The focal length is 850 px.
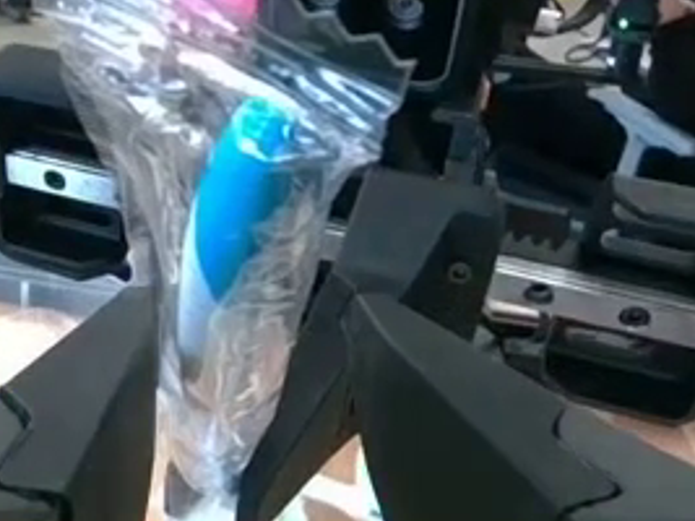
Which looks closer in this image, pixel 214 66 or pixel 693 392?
pixel 214 66

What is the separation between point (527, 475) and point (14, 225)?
189 millimetres

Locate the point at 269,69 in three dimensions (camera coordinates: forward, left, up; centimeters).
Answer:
(11.3, 1.1, 2.6)

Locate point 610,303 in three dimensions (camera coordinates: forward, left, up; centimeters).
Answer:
(20.4, -5.7, -0.9)

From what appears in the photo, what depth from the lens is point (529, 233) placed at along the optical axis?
204 millimetres

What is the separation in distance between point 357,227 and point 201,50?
0.238ft

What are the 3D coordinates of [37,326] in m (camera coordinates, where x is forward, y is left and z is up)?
(0.574, 0.218, -0.048)

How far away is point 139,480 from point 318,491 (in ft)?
1.321

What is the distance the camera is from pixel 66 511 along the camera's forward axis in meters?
0.057

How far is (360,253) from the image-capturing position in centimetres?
17.6

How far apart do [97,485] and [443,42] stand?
5.87 inches

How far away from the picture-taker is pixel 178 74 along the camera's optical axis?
0.113 meters

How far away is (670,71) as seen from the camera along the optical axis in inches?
68.81

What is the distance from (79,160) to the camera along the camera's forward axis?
20.9 centimetres

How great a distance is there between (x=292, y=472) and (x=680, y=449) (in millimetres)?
481

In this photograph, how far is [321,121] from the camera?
0.112 m

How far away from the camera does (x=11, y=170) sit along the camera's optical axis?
0.689 ft

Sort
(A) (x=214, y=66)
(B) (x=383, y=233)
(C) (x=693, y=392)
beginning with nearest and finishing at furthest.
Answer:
(A) (x=214, y=66) < (B) (x=383, y=233) < (C) (x=693, y=392)

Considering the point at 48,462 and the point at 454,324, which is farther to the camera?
the point at 454,324

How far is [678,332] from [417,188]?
0.071m

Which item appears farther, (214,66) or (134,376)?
(214,66)

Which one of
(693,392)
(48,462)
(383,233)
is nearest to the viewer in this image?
(48,462)

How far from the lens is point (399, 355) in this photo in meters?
0.089
